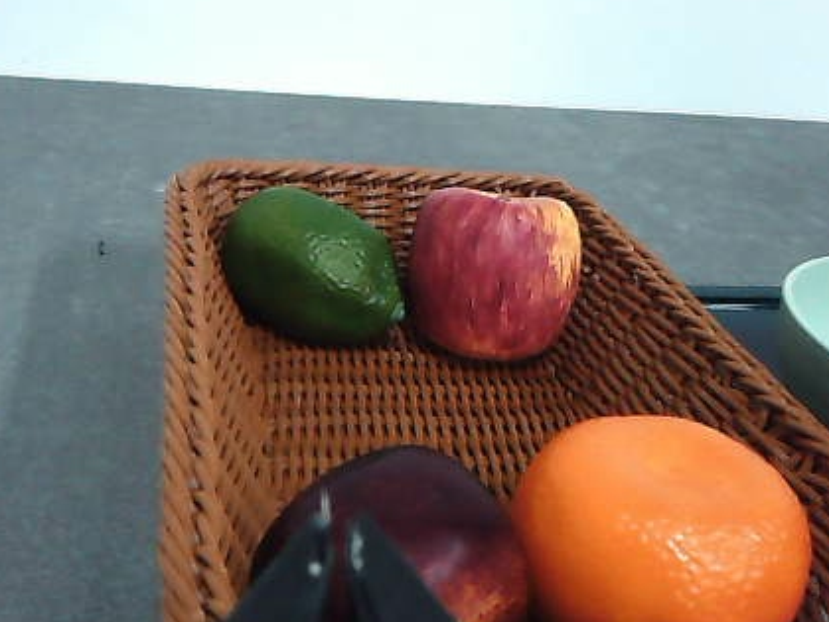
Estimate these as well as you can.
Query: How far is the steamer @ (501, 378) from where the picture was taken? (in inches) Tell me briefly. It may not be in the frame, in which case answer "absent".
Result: absent
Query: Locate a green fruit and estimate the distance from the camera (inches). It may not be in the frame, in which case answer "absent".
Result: (312, 265), 13.7 inches
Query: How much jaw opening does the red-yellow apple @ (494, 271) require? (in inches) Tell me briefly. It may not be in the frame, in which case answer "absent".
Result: A grasp on the red-yellow apple @ (494, 271) requires a jaw opening of about 2.6 inches.
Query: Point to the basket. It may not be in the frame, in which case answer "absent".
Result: (200, 451)
